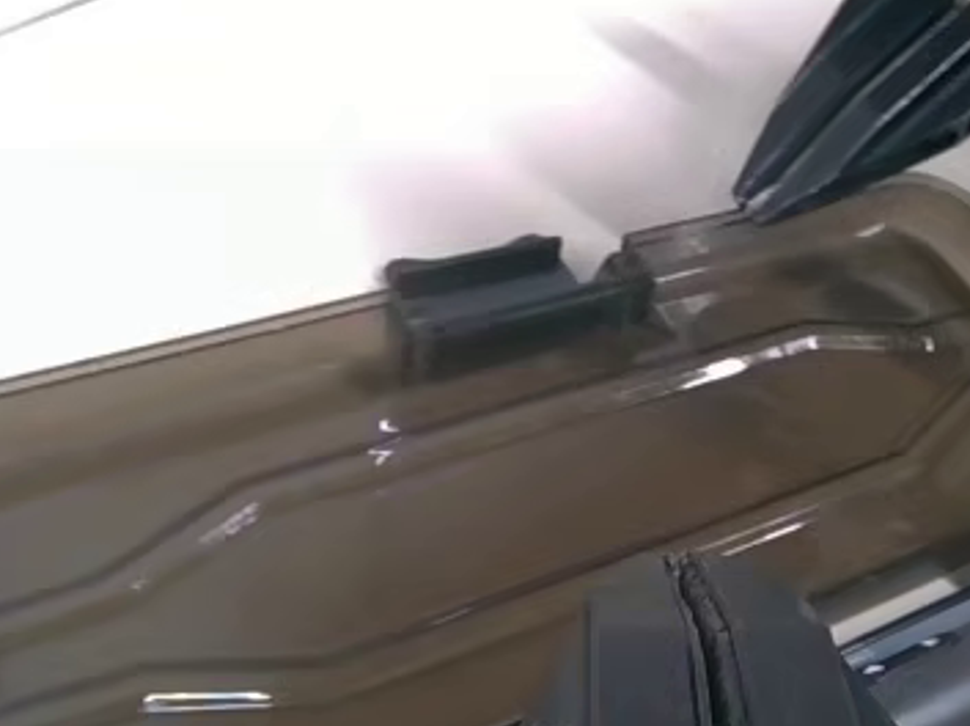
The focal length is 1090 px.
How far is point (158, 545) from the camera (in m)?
0.17
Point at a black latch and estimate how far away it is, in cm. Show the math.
Position in the image: (506, 301)
Endpoints: (394, 321), (646, 277)
Apparent size = sqrt((646 - 394)^2 + (321 - 277)^2) = 256 px
Physical size: about 4.9 cm
Distance = focal length * physical size / apparent size = 1090 * 4.9 / 256 = 20.9 cm
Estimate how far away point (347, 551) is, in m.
0.18
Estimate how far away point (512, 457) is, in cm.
19.4
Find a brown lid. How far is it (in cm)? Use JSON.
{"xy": [232, 576], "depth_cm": 17.2}
